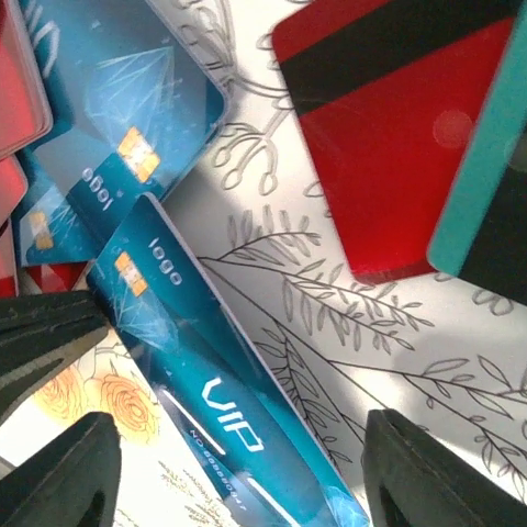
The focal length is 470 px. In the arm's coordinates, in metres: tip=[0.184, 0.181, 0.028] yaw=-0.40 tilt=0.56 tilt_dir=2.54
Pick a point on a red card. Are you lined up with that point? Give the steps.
Red card: pixel (389, 60)
Going straight down, the gripper lands at: (277, 404)
Error right in the image ≈ 0.017 m
Error up in the image ≈ 0.070 m
Image right, in the arm's axes = (cos(yaw), sin(yaw)) = (cos(-0.40), sin(-0.40)) = (0.921, -0.389)
Image up, in the arm's axes = (-sin(yaw), cos(yaw)) = (0.389, 0.921)
Move = error right × image right + error up × image up = 0.017 × (0.921, -0.389) + 0.070 × (0.389, 0.921) = (0.043, 0.058) m
Target = tip + move = (0.184, 0.181) + (0.043, 0.058) = (0.227, 0.239) m
Distance to move = √(0.043² + 0.058²) = 0.072 m
Lined up (within 0.02 m)? 0.072 ≥ 0.02, so no
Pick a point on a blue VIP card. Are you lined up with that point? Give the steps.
Blue VIP card: pixel (279, 485)
Going straight down, the gripper lands at: (277, 404)
Error right in the image ≈ 0.000 m
Error up in the image ≈ -0.024 m
Image right, in the arm's axes = (cos(yaw), sin(yaw)) = (cos(-0.40), sin(-0.40)) = (0.921, -0.389)
Image up, in the arm's axes = (-sin(yaw), cos(yaw)) = (0.389, 0.921)
Move = error right × image right + error up × image up = 0.000 × (0.921, -0.389) + (-0.024) × (0.389, 0.921) = (-0.009, -0.022) m
Target = tip + move = (0.184, 0.181) + (-0.009, -0.022) = (0.175, 0.159) m
Distance to move = √((-0.009)² + (-0.022)²) = 0.024 m
Lined up (within 0.02 m)? 0.024 ≥ 0.02, so no
